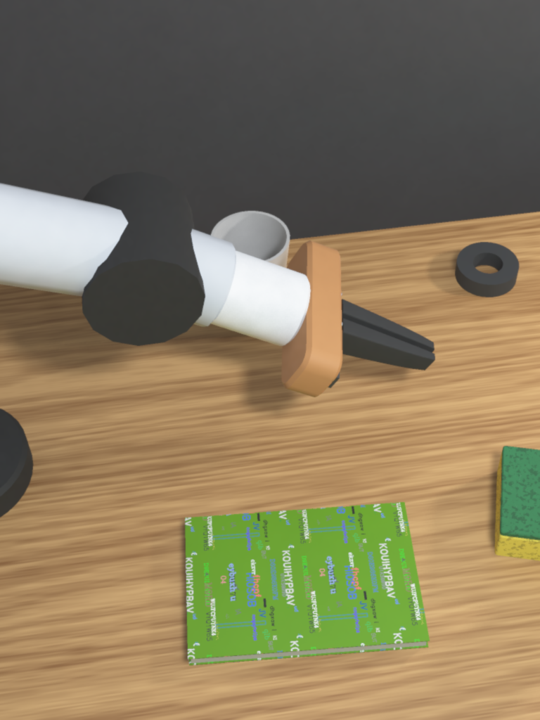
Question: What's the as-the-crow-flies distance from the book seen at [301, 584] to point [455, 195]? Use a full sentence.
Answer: distance from the book seen at [301, 584] to point [455, 195] is roughly 0.75 m

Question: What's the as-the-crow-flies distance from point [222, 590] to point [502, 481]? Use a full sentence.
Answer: distance from point [222, 590] to point [502, 481] is roughly 0.26 m

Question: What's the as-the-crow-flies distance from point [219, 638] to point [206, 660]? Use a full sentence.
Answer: distance from point [219, 638] to point [206, 660] is roughly 0.02 m

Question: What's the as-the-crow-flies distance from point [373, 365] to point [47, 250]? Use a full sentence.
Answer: distance from point [373, 365] to point [47, 250] is roughly 0.40 m

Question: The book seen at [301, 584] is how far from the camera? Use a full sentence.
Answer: The book seen at [301, 584] has a depth from the camera of 0.90 m.

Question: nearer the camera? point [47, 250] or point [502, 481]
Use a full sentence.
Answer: Looking at point [47, 250] and point [502, 481], what sits nearer the lens is point [47, 250].

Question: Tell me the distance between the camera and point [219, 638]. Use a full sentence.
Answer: The camera's distance to point [219, 638] comes out to 0.87 m.

